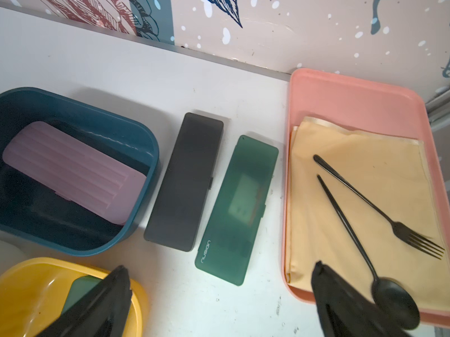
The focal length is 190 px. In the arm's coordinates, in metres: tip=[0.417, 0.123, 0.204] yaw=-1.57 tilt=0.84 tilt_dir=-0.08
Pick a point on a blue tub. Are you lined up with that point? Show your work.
Blue tub: pixel (143, 137)
Spot straight below the gripper: (210, 257)
Offset right in the image ~ -0.105 m
Offset up in the image ~ 0.150 m
Image right, in the arm's axes = (cos(yaw), sin(yaw)) = (cos(-1.57), sin(-1.57)) = (0.001, -1.000)
Image up, in the arm's axes = (-sin(yaw), cos(yaw)) = (1.000, 0.001)
Move = offset right * image right + offset up * image up = -0.105 * (0.001, -1.000) + 0.150 * (1.000, 0.001) = (0.150, 0.105) m
New position = tip + move = (0.417, 0.123) + (0.150, 0.105) = (0.567, 0.228) m
Length of the move = sqrt(0.150**2 + 0.105**2) = 0.183 m
Lined up (within 0.02 m)? 0.183 >= 0.02, so no
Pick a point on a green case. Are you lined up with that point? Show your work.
Green case: pixel (237, 204)
Spot straight below the gripper: (210, 257)
Offset right in the image ~ 0.037 m
Offset up in the image ~ 0.066 m
Image right, in the arm's axes = (cos(yaw), sin(yaw)) = (cos(-1.57), sin(-1.57)) = (0.001, -1.000)
Image up, in the arm's axes = (-sin(yaw), cos(yaw)) = (1.000, 0.001)
Move = offset right * image right + offset up * image up = 0.037 * (0.001, -1.000) + 0.066 * (1.000, 0.001) = (0.066, -0.037) m
New position = tip + move = (0.417, 0.123) + (0.066, -0.037) = (0.483, 0.086) m
Length of the move = sqrt(0.066**2 + (-0.037)**2) = 0.076 m
Lined up (within 0.02 m)? 0.076 >= 0.02, so no
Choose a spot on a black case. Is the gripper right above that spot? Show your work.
Black case: pixel (183, 180)
Spot straight below the gripper: (210, 257)
Offset right in the image ~ -0.043 m
Offset up in the image ~ 0.096 m
Image right, in the arm's axes = (cos(yaw), sin(yaw)) = (cos(-1.57), sin(-1.57)) = (0.001, -1.000)
Image up, in the arm's axes = (-sin(yaw), cos(yaw)) = (1.000, 0.001)
Move = offset right * image right + offset up * image up = -0.043 * (0.001, -1.000) + 0.096 * (1.000, 0.001) = (0.096, 0.043) m
New position = tip + move = (0.417, 0.123) + (0.096, 0.043) = (0.513, 0.166) m
Length of the move = sqrt(0.096**2 + 0.043**2) = 0.105 m
Lined up (within 0.02 m)? 0.105 >= 0.02, so no
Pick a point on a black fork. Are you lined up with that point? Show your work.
Black fork: pixel (404, 232)
Spot straight below the gripper: (210, 257)
Offset right in the image ~ 0.301 m
Offset up in the image ~ 0.032 m
Image right, in the arm's axes = (cos(yaw), sin(yaw)) = (cos(-1.57), sin(-1.57)) = (0.001, -1.000)
Image up, in the arm's axes = (-sin(yaw), cos(yaw)) = (1.000, 0.001)
Move = offset right * image right + offset up * image up = 0.301 * (0.001, -1.000) + 0.032 * (1.000, 0.001) = (0.032, -0.301) m
New position = tip + move = (0.417, 0.123) + (0.032, -0.301) = (0.449, -0.178) m
Length of the move = sqrt(0.032**2 + (-0.301)**2) = 0.303 m
Lined up (within 0.02 m)? 0.303 >= 0.02, so no
